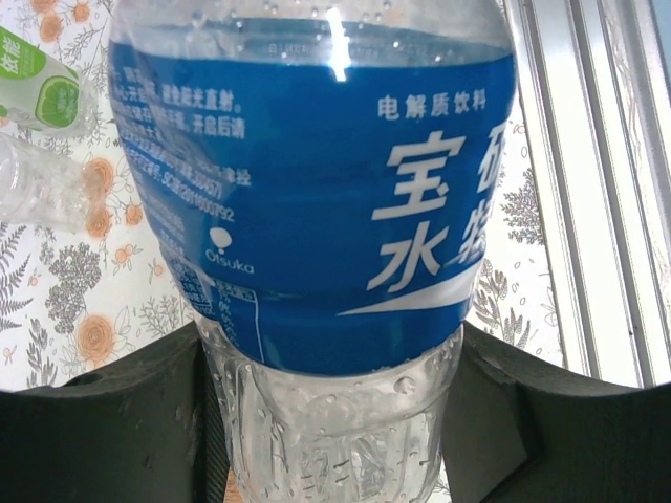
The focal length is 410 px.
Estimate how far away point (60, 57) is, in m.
0.410
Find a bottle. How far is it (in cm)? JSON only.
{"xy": [47, 99], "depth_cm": 34.0}
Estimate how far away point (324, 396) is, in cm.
7.4
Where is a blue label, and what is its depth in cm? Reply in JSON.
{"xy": [318, 196], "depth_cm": 5.6}
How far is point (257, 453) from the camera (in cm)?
9.1
